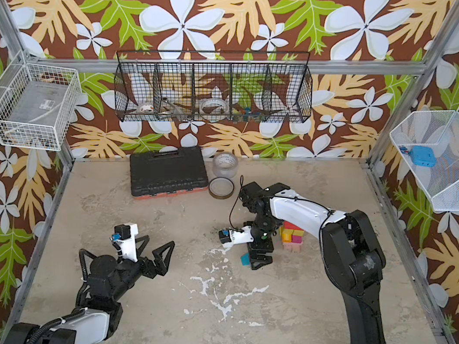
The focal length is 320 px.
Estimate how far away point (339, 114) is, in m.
1.107
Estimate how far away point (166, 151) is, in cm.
122.9
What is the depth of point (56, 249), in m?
0.991
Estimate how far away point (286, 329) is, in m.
0.843
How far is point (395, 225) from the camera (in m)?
1.095
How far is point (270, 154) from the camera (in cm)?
125.6
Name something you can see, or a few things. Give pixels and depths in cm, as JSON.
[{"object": "blue object in basket", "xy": [421, 155], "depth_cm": 87.1}, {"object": "clear tape roll", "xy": [225, 164], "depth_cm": 121.3}, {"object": "black red tool case", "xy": [170, 172], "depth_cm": 114.6}, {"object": "white wire basket", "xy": [34, 106], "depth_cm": 87.6}, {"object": "white tape roll in basket", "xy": [209, 105], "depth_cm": 99.8}]
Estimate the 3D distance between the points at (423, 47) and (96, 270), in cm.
107.3
